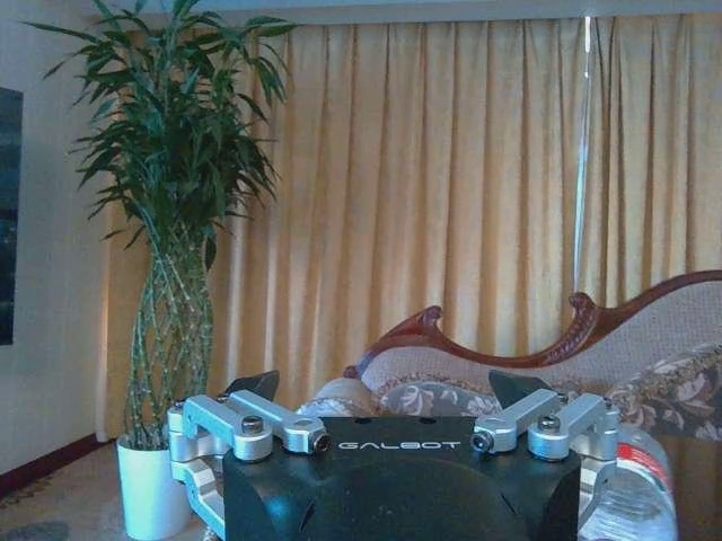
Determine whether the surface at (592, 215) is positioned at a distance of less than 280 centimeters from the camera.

Yes

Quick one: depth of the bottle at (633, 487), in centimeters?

30.9

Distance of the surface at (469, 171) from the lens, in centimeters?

225.1

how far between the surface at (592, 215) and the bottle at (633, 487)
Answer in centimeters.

212.5

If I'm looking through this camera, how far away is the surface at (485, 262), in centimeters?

224.1

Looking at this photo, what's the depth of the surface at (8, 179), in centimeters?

162.6

